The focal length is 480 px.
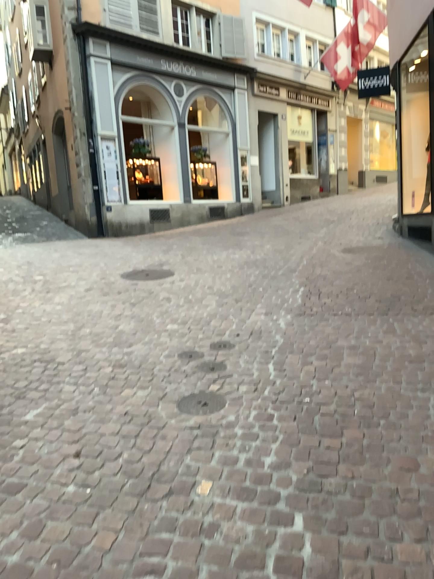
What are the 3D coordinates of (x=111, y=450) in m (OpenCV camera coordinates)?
(-0.51, 0.81, 2.36)

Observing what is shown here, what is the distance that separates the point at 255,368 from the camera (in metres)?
3.25

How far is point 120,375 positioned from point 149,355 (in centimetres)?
39

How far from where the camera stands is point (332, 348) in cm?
349

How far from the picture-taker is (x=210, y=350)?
143 inches

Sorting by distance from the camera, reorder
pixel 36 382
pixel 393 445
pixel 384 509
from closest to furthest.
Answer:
pixel 384 509, pixel 393 445, pixel 36 382

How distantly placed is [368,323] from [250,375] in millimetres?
1320

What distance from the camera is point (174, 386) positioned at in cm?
304

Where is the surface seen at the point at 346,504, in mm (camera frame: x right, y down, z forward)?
(505, 860, 1878)

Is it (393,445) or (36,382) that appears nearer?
(393,445)

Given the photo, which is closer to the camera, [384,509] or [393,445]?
[384,509]

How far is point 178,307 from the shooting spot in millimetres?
4801

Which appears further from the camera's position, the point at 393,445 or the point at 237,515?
the point at 393,445

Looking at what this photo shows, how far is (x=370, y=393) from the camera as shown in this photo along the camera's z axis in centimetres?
275

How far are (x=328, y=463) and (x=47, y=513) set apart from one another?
1193mm

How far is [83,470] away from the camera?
2197 mm

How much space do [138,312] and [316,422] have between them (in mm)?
2559

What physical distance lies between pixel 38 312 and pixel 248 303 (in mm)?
2081

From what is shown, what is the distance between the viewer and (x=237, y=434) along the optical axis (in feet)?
7.99

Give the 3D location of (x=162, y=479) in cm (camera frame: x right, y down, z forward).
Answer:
(-23, 85, 210)

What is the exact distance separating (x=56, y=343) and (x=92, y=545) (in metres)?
2.32

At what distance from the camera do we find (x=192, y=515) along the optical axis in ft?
6.12

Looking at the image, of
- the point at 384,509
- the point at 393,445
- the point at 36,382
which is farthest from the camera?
the point at 36,382
